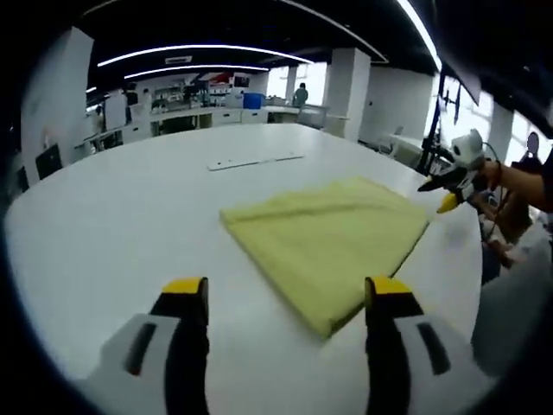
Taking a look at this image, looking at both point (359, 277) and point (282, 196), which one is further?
point (282, 196)

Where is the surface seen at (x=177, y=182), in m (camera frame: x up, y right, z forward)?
(0.048, -0.229, 0.340)

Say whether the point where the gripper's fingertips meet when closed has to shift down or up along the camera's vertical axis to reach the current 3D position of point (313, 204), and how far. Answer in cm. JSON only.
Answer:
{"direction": "up", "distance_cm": 5.2}

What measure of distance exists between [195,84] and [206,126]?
12.433 ft

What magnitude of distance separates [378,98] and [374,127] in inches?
33.15

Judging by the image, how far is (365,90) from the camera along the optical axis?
3581mm

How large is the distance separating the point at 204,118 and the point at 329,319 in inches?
106.94

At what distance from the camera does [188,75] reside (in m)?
4.453

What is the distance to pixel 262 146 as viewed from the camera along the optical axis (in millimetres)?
604

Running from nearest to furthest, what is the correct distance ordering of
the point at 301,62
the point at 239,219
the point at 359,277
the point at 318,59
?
the point at 359,277
the point at 239,219
the point at 318,59
the point at 301,62

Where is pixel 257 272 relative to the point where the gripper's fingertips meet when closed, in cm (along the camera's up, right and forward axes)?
(-2.3, -2.7, 6.5)

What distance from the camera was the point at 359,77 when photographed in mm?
3297

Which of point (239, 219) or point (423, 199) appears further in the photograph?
point (423, 199)

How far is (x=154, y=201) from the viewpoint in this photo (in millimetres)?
276

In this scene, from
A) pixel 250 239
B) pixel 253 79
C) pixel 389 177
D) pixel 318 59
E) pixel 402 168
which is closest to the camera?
pixel 250 239

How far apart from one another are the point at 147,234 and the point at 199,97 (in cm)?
594.1

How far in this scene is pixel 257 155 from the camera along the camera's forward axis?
1.704ft

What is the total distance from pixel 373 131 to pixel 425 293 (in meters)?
5.172

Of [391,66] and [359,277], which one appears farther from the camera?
[391,66]

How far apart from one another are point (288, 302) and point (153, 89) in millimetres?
7064

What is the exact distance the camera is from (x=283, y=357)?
0.370ft

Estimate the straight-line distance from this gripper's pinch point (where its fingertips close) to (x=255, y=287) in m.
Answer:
0.065

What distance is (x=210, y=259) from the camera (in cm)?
19.4

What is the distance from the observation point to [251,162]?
1.519 feet

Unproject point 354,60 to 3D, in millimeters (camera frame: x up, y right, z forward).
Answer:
(3297, 1594, 2986)

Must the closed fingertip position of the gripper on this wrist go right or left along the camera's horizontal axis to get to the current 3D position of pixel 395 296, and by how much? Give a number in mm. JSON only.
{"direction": "right", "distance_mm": 63}

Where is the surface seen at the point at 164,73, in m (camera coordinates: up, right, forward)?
(4.444, -4.052, 3.904)
